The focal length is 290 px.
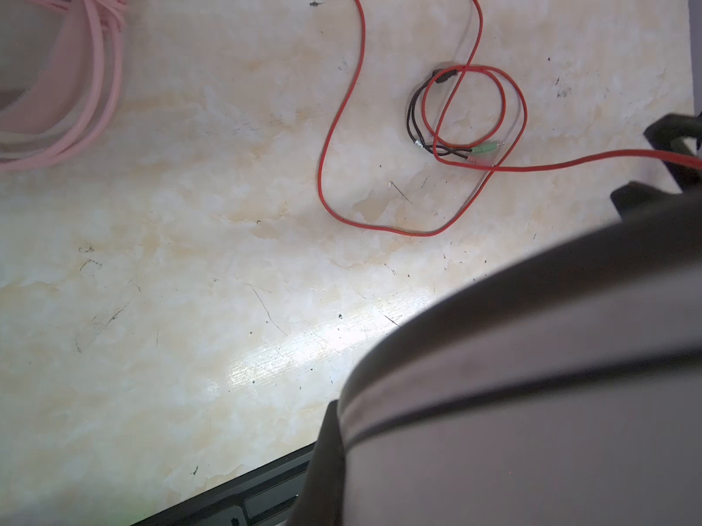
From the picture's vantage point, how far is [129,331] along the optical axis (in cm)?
26.7

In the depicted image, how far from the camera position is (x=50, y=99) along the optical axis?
198mm

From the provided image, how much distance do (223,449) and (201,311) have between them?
134 millimetres

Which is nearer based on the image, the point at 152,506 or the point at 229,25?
the point at 229,25

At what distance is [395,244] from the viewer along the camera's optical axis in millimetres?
331

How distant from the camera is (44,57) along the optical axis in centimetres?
22.7

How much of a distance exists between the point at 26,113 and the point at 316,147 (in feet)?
0.690

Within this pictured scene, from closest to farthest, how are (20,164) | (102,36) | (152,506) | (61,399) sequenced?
(102,36) < (20,164) < (61,399) < (152,506)

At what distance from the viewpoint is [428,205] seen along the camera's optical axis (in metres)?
0.337

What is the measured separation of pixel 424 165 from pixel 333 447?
12.08 inches

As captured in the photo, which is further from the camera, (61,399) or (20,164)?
(61,399)

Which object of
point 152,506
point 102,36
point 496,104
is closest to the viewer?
point 102,36

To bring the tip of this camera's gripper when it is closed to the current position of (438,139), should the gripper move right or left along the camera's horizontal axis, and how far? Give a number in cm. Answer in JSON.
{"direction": "right", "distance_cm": 10.0}

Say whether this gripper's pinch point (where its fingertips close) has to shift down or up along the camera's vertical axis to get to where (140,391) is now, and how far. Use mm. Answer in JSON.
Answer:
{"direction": "down", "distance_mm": 63}

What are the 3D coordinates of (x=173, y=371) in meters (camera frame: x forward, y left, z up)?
(0.282, 0.166, -0.095)

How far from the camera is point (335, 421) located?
0.278ft

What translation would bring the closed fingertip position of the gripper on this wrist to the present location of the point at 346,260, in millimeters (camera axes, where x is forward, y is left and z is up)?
(221, 4, 51)

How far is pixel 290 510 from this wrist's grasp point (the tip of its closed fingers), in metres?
0.313

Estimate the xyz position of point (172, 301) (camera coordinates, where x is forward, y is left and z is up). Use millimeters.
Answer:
(274, 165, -33)

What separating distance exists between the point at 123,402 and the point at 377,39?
41.0 cm

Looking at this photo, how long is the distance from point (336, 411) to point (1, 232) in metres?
0.316

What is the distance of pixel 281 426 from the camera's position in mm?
318

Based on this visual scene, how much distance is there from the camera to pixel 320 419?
0.330 metres

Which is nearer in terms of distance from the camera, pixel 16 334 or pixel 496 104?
pixel 16 334

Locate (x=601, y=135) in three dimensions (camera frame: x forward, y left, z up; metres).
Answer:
(0.399, -0.346, 0.165)

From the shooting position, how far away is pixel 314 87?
0.287 meters

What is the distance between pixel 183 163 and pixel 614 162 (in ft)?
1.798
